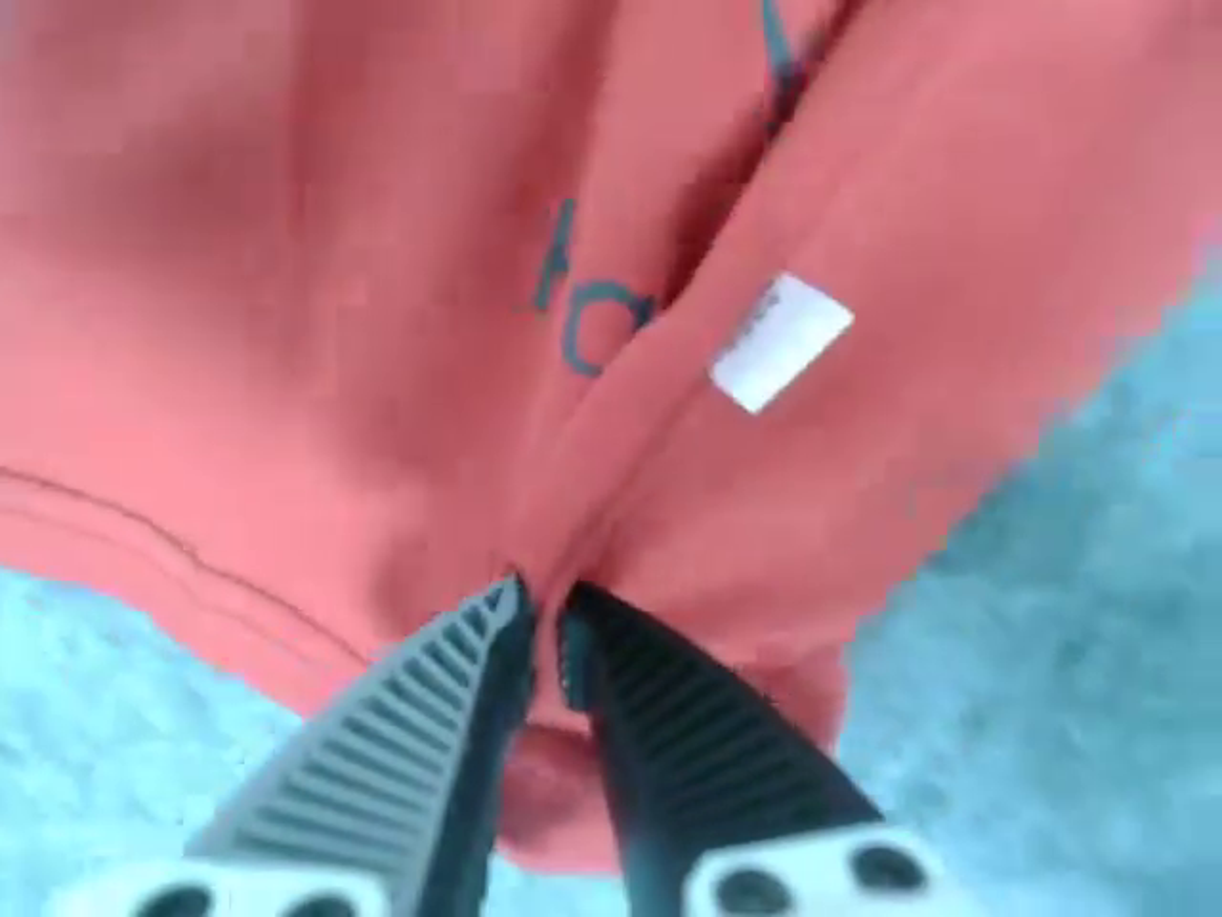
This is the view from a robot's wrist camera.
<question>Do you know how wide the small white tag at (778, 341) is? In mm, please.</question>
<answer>13</answer>
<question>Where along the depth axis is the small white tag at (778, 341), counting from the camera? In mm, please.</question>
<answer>144</answer>
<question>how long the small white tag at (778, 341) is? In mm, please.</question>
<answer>23</answer>
